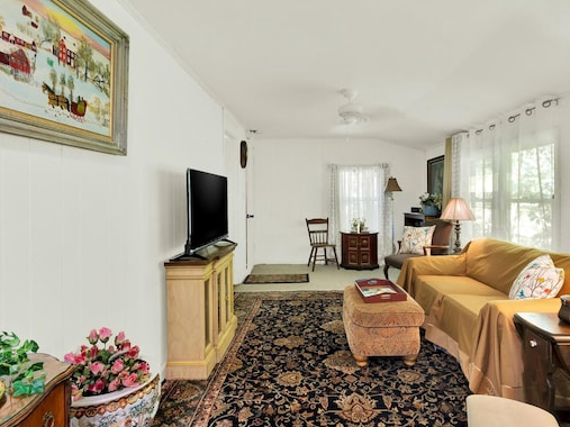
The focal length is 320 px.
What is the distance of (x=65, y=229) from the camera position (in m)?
1.50

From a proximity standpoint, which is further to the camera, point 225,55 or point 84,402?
point 225,55

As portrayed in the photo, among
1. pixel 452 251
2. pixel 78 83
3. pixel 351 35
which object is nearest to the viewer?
pixel 78 83

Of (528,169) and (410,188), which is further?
(410,188)

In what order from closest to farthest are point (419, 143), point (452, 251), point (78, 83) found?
point (78, 83)
point (452, 251)
point (419, 143)

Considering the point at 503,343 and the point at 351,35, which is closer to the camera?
the point at 503,343

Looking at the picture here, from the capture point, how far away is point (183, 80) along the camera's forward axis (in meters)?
2.80

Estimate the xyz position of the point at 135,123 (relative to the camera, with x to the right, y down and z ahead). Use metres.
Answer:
(-0.92, -0.56, 2.08)

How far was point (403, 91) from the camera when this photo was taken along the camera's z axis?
11.0 feet

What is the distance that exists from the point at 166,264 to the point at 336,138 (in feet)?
15.5

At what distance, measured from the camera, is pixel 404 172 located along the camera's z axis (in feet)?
20.9

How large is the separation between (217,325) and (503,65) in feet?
10.2

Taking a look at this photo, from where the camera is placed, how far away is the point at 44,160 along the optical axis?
4.55 feet

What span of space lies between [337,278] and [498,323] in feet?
11.4

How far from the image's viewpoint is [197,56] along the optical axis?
263 centimetres

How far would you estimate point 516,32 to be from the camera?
199 centimetres

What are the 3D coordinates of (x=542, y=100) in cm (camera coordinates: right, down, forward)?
(251, -110, 296)

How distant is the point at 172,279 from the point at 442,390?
203cm

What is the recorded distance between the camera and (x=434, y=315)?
2.76 metres

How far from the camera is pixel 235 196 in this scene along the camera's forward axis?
189 inches

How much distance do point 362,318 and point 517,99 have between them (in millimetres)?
2726

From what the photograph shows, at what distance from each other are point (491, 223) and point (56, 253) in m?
4.21

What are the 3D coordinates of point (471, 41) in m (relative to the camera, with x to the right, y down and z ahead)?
(1.32, -1.22, 2.18)
